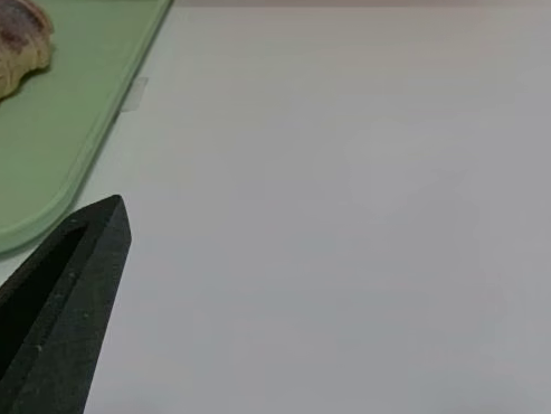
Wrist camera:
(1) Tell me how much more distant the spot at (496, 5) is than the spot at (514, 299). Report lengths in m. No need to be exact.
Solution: 0.18 m.
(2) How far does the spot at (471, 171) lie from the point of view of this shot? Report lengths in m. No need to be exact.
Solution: Looks like 0.30 m.
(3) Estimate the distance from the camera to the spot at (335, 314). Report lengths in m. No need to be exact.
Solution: It's roughly 0.24 m from the lens.
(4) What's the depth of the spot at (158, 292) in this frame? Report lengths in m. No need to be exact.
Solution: That's 0.26 m.
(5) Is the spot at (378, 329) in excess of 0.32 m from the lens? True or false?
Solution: False.
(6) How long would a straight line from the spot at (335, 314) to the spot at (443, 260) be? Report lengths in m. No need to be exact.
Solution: I get 0.05 m.
